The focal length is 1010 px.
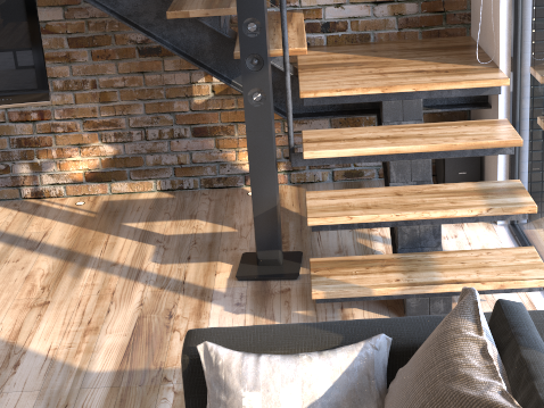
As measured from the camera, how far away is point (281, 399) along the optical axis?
7.80 feet

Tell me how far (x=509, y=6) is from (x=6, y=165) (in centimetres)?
270

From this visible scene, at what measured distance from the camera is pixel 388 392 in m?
2.41

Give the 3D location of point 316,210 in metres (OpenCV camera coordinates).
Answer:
(0.18, 0.03, 3.96)

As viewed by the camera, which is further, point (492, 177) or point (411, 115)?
point (492, 177)

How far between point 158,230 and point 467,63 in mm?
1649

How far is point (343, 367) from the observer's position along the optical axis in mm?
2410

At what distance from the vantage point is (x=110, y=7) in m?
4.56

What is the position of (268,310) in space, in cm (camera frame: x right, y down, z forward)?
(-2, 42, 399)

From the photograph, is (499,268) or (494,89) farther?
(494,89)

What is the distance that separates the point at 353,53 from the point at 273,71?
17.3 inches

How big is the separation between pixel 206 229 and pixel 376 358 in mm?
2471

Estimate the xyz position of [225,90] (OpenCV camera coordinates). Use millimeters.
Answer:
(-236, -584, 5169)

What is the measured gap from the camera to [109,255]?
15.2 ft

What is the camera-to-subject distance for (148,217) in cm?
503

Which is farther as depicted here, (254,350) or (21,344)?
(21,344)

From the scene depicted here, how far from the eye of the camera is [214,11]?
413 centimetres

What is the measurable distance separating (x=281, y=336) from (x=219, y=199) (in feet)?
8.82

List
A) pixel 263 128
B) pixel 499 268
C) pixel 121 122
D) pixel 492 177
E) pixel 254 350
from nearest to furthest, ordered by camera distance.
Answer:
pixel 254 350
pixel 499 268
pixel 263 128
pixel 492 177
pixel 121 122

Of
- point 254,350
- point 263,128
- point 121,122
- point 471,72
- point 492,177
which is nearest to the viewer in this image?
point 254,350

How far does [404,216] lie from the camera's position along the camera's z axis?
388cm

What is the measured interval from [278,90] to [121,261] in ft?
3.52

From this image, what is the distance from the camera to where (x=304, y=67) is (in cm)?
464
